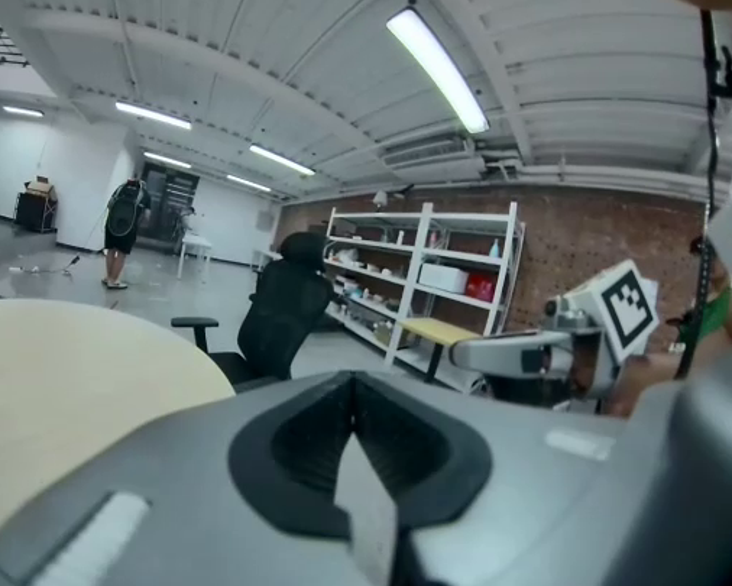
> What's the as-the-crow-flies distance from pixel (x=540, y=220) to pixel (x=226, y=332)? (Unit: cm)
approximately 356.7 cm
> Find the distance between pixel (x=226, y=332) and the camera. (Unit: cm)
approximately 202.8 cm
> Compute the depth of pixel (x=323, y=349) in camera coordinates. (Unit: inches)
approximately 94.2 in
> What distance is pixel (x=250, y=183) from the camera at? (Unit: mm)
approximately 4444 mm
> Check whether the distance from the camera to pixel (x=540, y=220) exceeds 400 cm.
no
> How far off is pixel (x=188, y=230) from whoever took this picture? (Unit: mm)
approximately 4394 mm
